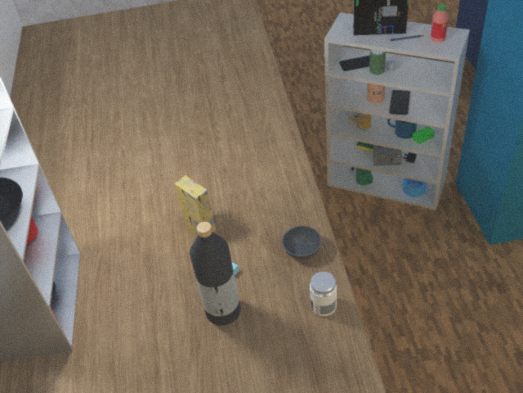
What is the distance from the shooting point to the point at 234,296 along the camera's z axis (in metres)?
1.518

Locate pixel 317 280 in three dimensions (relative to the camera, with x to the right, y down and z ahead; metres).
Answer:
(0.130, 0.195, 1.501)

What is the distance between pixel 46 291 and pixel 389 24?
1.665 m

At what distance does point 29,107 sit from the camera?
224.9cm

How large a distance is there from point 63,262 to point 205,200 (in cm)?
43.3

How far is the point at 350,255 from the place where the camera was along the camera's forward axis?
9.228 feet

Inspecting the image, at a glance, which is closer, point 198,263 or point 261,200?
point 198,263

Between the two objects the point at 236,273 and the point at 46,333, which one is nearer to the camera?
the point at 46,333

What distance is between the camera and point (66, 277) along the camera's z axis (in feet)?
5.575

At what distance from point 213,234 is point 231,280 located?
5.59 inches

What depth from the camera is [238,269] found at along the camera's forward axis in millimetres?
1665

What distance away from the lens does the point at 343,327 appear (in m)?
1.528

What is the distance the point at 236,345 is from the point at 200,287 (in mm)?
170

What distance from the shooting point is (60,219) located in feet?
5.421

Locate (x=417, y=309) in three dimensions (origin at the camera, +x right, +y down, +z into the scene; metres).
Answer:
(0.625, 0.455, 2.591)

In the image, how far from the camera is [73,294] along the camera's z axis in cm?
165.8

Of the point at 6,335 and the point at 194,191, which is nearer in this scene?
the point at 6,335
